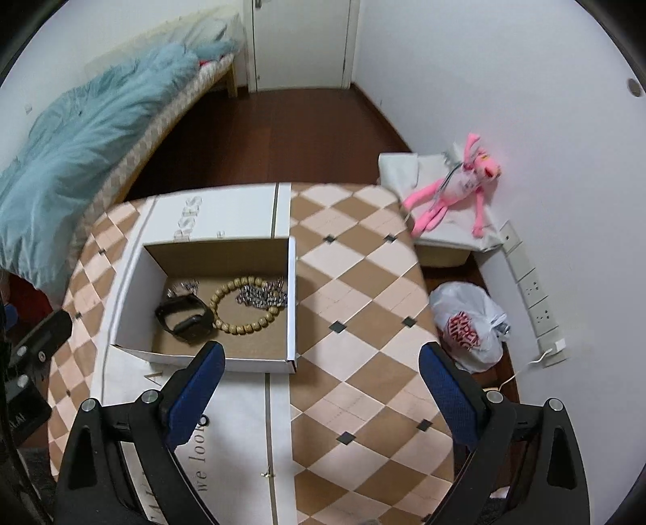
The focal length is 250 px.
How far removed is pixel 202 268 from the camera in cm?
27.3

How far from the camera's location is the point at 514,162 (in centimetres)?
50.4

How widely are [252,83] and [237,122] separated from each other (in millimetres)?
764

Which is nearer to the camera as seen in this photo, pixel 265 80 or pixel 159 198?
pixel 159 198

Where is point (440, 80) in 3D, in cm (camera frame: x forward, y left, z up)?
(70.7, -49.8, 81.0)

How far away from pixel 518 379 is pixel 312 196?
0.788m

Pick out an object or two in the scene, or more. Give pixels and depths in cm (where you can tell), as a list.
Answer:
- wooden bead bracelet (242,303)
- shallow cardboard box (292,307): 20.0 cm
- black watch band (186,319)
- plastic bag (468,327): 53.8 cm
- power strip (533,291): 50.6 cm
- checkered cloth (355,307): 28.0 cm

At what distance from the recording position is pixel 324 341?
25.8 cm

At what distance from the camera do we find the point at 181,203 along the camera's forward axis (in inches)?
14.04

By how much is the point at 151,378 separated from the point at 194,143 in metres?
1.517

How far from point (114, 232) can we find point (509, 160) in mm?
980

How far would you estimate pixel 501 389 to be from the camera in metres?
0.581

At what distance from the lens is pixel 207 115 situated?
4.860ft

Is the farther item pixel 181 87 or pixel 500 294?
pixel 181 87

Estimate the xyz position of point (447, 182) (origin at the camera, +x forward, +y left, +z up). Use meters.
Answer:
(0.685, -0.406, 0.295)

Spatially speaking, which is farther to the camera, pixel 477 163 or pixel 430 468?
pixel 477 163

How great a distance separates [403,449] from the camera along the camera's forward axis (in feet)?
0.651

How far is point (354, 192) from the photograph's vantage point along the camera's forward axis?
38.1cm
